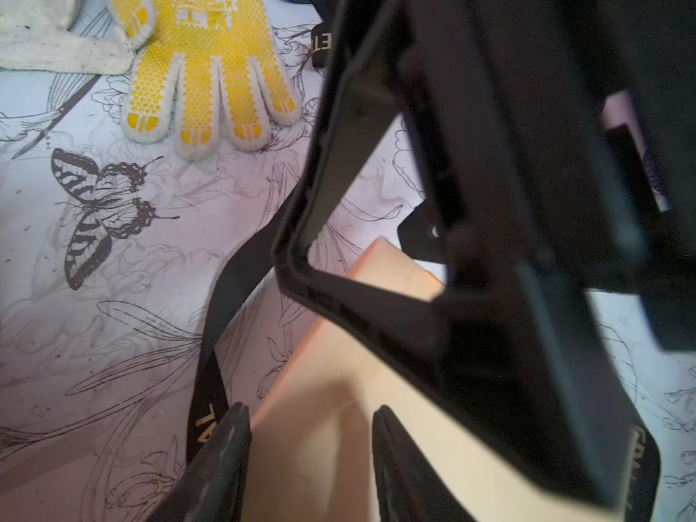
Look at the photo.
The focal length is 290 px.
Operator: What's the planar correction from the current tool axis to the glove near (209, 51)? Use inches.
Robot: 3.2 in to the left, 4.6 in up
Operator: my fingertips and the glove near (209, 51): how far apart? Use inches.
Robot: 10.0 in
